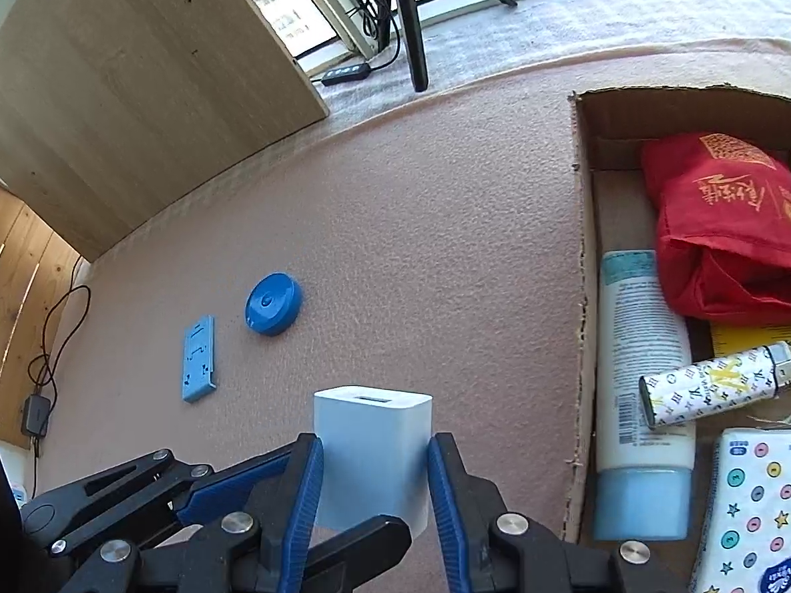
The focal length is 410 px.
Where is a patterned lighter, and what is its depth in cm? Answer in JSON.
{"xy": [711, 383], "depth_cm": 12.2}
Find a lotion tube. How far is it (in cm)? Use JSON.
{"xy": [639, 383], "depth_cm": 14.1}
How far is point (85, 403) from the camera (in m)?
0.454
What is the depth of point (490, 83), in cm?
30.7
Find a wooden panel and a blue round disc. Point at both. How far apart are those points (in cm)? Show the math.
Wooden panel: at (117, 69), depth ≈ 34.3 cm
Blue round disc: at (274, 302), depth ≈ 30.6 cm
Difference in the image plane ≈ 37.7 cm
Depth difference = 34.3 - 30.6 = 3.7 cm
Distance = √(difference in the image plane² + depth difference²) = √(37.7² + 3.7²) = 37.9 cm
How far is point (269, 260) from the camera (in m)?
0.352
